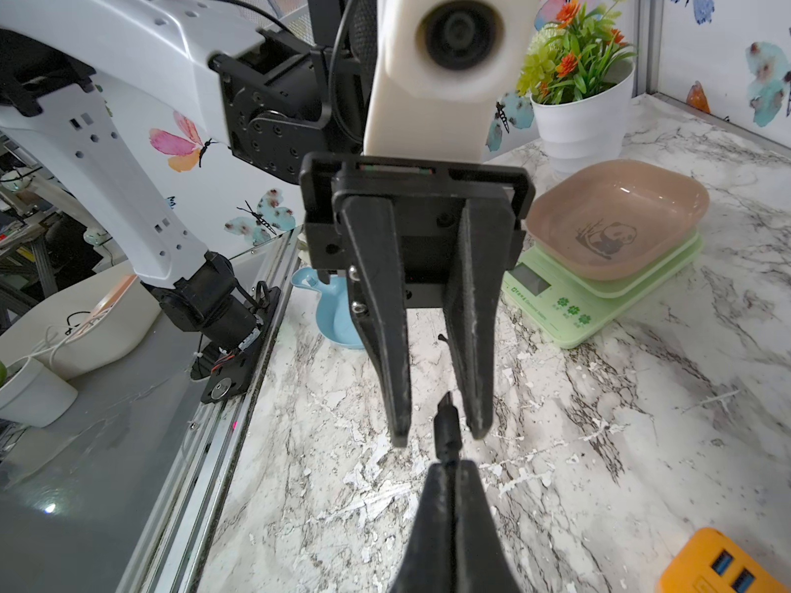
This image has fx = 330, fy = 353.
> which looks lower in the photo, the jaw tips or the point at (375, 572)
The point at (375, 572)
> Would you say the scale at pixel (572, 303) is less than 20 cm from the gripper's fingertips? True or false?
False
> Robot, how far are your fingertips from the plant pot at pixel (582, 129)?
17.5 in
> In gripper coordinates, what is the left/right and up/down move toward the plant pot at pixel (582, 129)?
6.8 in right / 2.9 in up
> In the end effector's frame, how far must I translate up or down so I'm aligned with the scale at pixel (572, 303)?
2.6 in down
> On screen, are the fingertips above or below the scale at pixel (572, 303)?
Below
